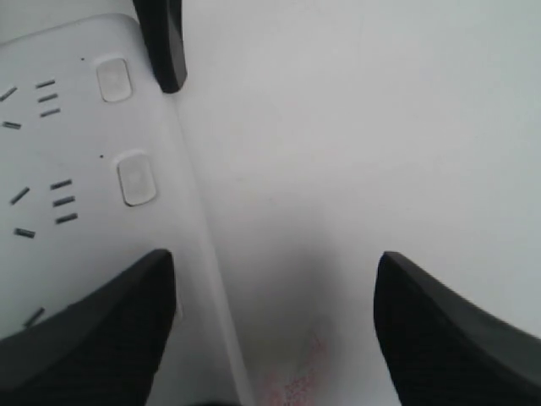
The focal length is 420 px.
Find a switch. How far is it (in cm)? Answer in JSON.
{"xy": [138, 185], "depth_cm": 14.5}
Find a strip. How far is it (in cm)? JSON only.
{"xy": [25, 190], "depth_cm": 14.6}
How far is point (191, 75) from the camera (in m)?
0.188
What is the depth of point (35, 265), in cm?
13.8
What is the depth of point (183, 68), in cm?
16.6
